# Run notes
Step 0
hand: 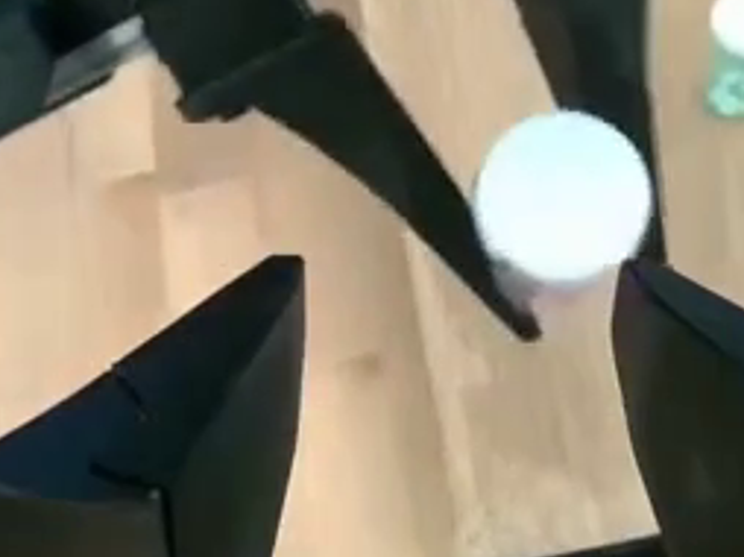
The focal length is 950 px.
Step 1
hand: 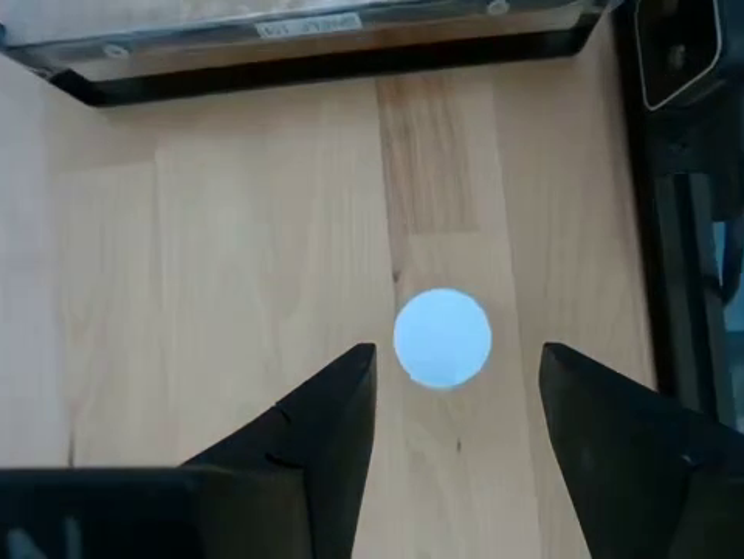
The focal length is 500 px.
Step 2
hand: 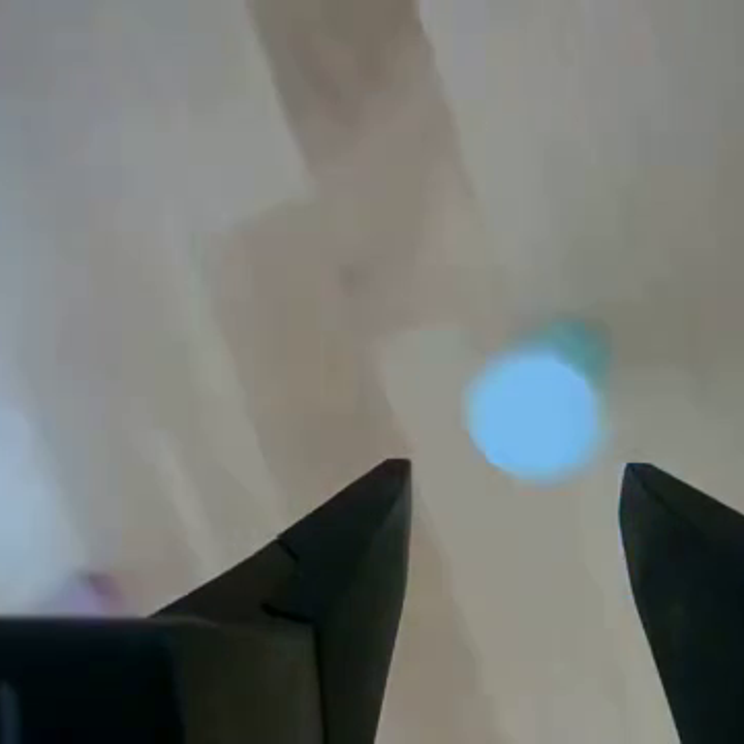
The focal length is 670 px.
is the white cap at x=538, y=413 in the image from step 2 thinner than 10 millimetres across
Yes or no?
No

